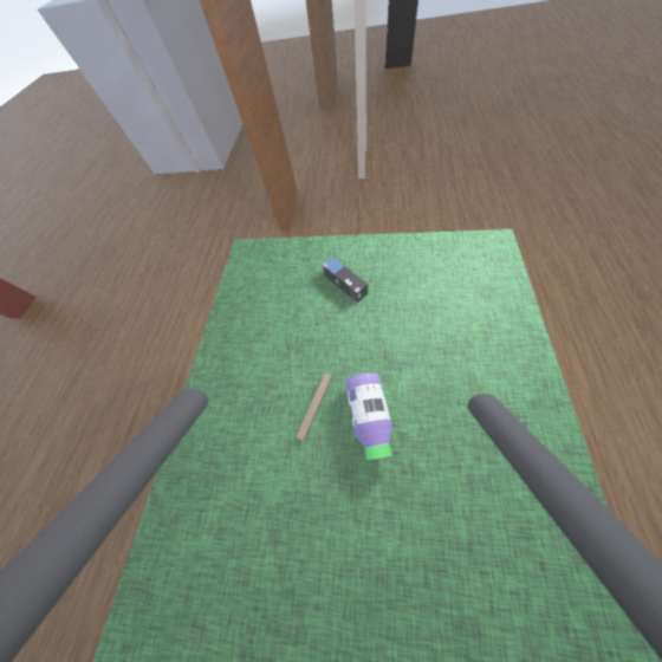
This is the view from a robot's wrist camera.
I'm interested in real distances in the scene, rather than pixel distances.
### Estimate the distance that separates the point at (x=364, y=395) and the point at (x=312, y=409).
about 8.3 centimeters

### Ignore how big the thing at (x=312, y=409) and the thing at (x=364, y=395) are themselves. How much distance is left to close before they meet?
about 2.8 centimeters

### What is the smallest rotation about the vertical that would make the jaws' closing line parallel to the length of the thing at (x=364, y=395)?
about 80 deg

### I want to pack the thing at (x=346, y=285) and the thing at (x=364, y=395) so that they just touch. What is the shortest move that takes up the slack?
about 13.9 centimeters

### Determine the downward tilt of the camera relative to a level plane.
about 62 deg

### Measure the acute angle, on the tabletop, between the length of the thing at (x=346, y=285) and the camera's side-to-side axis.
about 48 deg

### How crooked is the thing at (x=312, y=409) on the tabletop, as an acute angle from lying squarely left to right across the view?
about 67 deg

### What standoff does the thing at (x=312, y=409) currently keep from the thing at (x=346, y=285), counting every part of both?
about 13.5 centimeters

